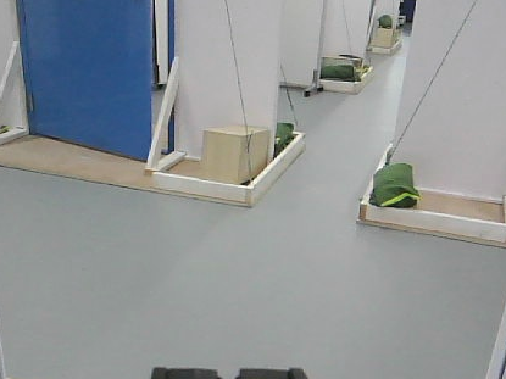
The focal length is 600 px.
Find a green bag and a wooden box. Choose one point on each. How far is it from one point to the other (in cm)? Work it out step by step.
Green bag: pixel (394, 189), depth ~ 273.6 cm
Wooden box: pixel (226, 161), depth ~ 301.5 cm
Offset in the image plane ~ 77.9 cm
Depth offset = 301.5 - 273.6 = 27.9 cm
Straight-line distance = sqrt(offset in the image plane**2 + depth offset**2) = sqrt(77.9**2 + 27.9**2) = 82.7 cm
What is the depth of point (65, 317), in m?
1.974
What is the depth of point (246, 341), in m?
1.881
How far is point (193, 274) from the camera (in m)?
2.266
